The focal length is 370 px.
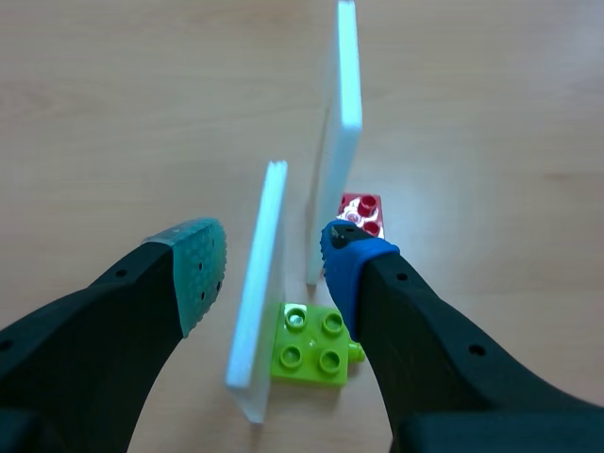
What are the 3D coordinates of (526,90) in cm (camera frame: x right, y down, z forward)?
(17.1, -10.6, 28.6)

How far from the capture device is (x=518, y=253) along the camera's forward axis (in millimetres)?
215

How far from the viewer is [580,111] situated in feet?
0.902

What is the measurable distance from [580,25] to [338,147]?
0.368m

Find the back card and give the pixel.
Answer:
[340, 113]

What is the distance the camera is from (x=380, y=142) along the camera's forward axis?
0.254m

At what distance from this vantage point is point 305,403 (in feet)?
0.563

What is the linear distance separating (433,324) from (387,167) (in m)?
0.188

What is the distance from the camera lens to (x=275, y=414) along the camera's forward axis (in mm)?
169

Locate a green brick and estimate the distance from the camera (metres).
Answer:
(316,346), 0.158 metres

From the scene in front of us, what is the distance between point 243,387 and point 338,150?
6.6 cm

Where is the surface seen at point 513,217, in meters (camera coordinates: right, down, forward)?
(0.127, -0.004, 0.227)

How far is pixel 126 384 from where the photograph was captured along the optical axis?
0.079 meters

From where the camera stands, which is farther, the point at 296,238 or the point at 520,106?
the point at 520,106

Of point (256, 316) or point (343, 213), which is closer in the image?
point (256, 316)

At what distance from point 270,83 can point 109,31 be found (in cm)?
15.0

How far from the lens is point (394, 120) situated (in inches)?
10.42

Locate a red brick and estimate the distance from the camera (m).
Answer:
(360, 212), 0.193 m

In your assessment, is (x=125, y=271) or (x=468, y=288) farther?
(x=468, y=288)

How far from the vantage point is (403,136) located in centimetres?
25.7
